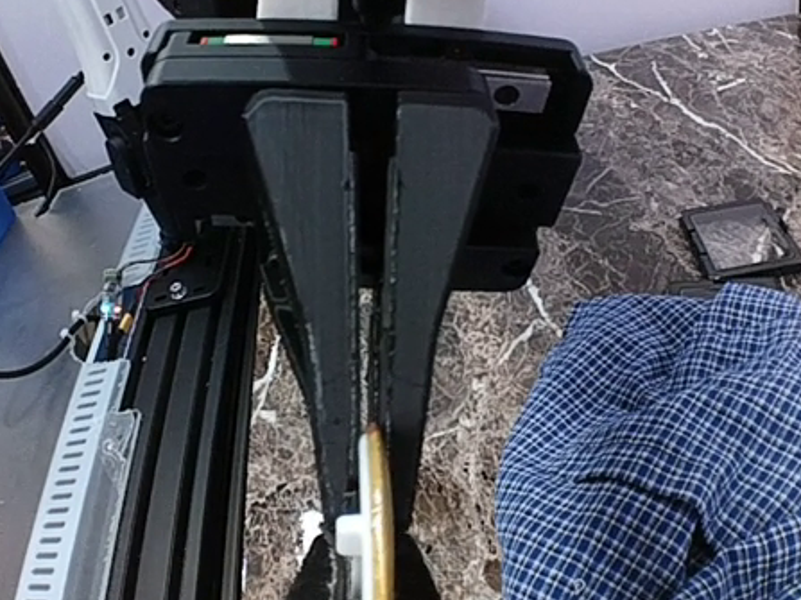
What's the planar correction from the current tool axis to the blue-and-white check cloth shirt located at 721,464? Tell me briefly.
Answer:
Shift 12.8 centimetres to the right and 6.4 centimetres down.
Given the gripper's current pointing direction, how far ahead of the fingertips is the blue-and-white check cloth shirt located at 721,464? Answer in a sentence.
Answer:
Along where the gripper points, the separation between its tips and the blue-and-white check cloth shirt located at 721,464 is 7.3 centimetres.
